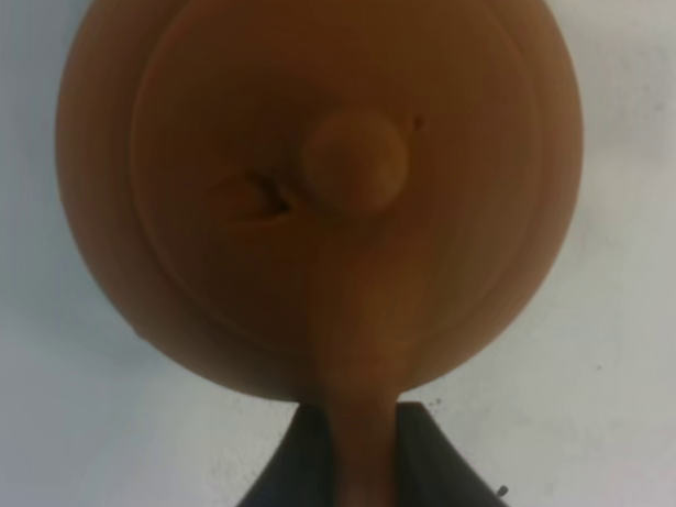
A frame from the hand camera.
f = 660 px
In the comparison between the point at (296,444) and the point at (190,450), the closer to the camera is the point at (296,444).
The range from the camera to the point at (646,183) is 6.3 inches.
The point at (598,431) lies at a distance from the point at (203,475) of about 4.1 inches.
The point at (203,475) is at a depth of 6.9 inches.
